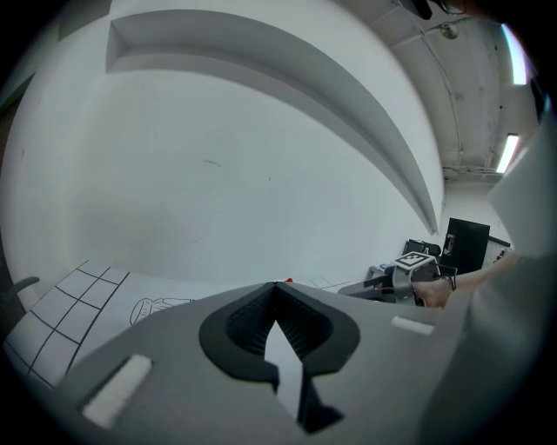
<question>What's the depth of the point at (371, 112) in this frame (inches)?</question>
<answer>13 in</answer>
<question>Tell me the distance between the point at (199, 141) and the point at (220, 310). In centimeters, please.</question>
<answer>36 cm</answer>
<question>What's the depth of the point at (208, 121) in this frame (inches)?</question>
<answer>10 in</answer>
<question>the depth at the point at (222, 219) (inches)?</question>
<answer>13 in</answer>
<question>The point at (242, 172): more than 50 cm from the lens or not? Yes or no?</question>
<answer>no</answer>
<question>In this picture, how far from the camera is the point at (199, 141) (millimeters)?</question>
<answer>269 mm</answer>
